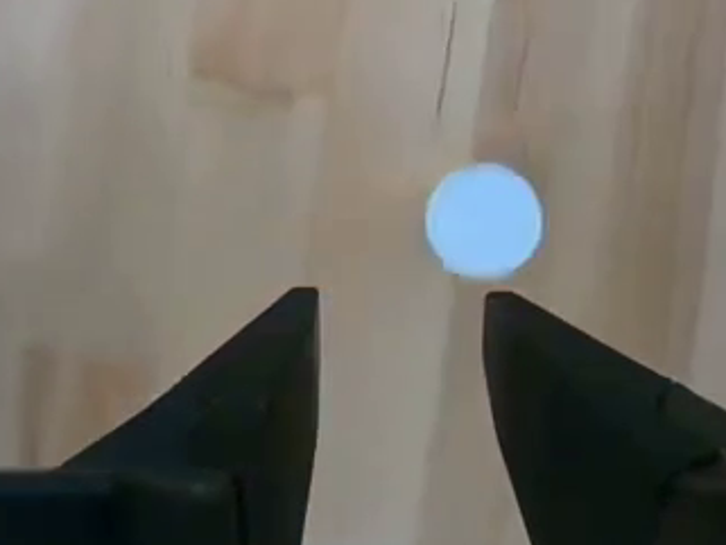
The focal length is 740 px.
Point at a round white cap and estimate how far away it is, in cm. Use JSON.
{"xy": [485, 220], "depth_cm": 16.9}
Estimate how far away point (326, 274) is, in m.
0.229
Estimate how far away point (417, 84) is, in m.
0.223
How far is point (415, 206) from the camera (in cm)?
22.6
